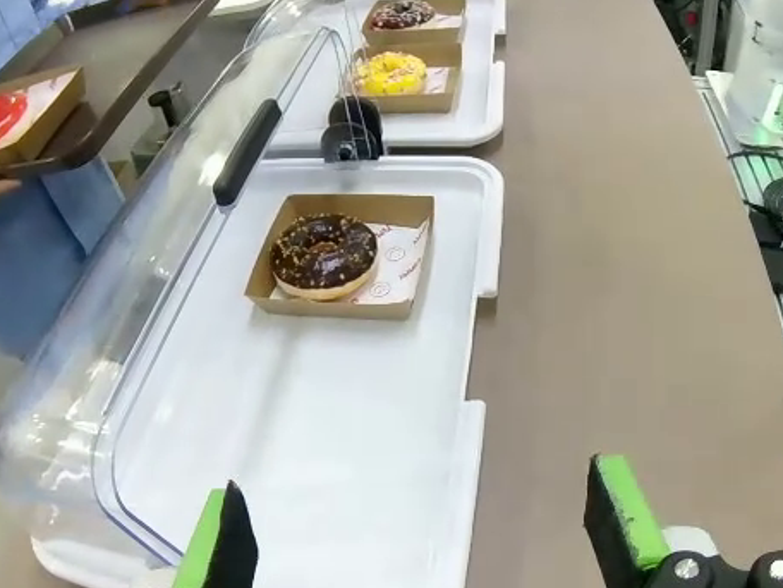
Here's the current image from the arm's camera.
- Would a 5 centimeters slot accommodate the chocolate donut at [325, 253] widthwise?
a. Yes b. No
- b
